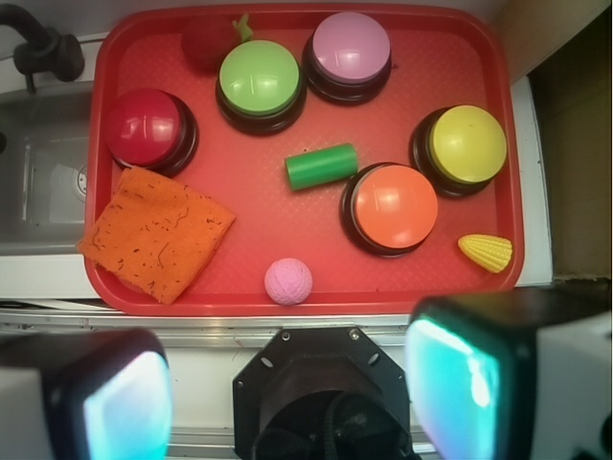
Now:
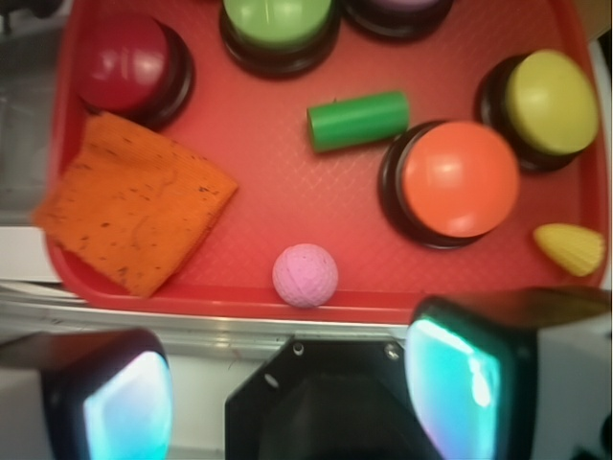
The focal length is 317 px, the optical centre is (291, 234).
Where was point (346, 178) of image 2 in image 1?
[316, 208]
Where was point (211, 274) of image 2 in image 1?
[217, 285]
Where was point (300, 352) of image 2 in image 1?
[287, 338]
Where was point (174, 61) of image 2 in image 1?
[183, 125]
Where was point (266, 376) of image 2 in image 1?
[263, 359]
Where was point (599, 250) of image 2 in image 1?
[508, 252]
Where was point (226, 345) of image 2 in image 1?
[231, 338]
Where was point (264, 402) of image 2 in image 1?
[262, 378]
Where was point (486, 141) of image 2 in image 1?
[413, 178]
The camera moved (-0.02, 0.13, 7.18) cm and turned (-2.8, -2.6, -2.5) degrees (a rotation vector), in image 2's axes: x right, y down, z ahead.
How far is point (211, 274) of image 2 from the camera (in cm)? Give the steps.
Same point in image 1: (217, 285)
Lens distortion: small
With the camera's turn undone = (217, 285) rotated by (2.8, 2.6, 2.5) degrees = (231, 266)
Disparity in x = 231 - 211 = 20 px
Pixels from centre = 231 - 291 = -60 px
Depth = (focal length * move right - pixels from centre * move ahead) / disparity = (317 * (-0.02) - (-60) * 7.18) / 20 = (-6.34 - (-430.8)) / 20 = 424.46 / 20 = 21.2 cm
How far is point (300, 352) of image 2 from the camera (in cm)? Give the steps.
Same point in image 1: (287, 338)
Lens distortion: small
With the camera's turn undone = (287, 338) rotated by (2.8, 2.6, 2.5) degrees = (297, 321)
Disparity in y = 321 - 352 = -31 px
Pixels from centre = 321 - 234 = 87 px
Depth = (focal length * move down - pixels from centre * move ahead) / disparity = (317 * 0.13 - 87 * 7.18) / (-31) = (41.21 - 624.66) / (-31) = -583.45 / (-31) = 18.8 cm
